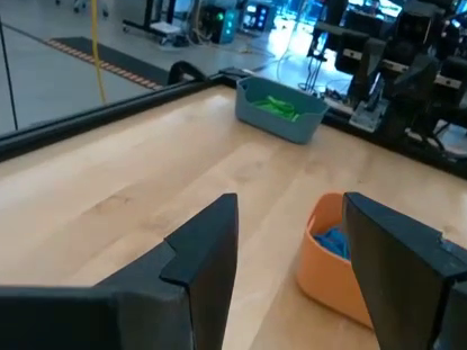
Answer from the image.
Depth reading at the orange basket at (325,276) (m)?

Approx. 0.298 metres.

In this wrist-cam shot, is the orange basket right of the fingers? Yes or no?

Yes.

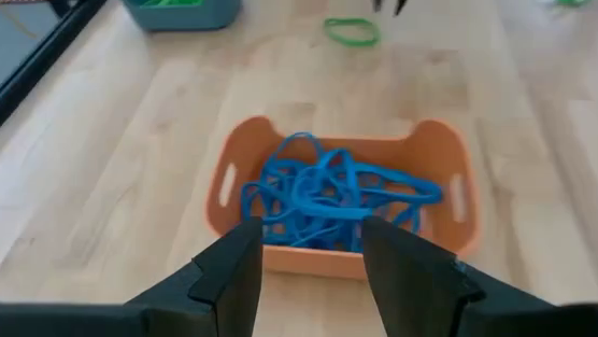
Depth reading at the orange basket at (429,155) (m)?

Approx. 0.237 metres.

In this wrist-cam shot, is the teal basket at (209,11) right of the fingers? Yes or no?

No.

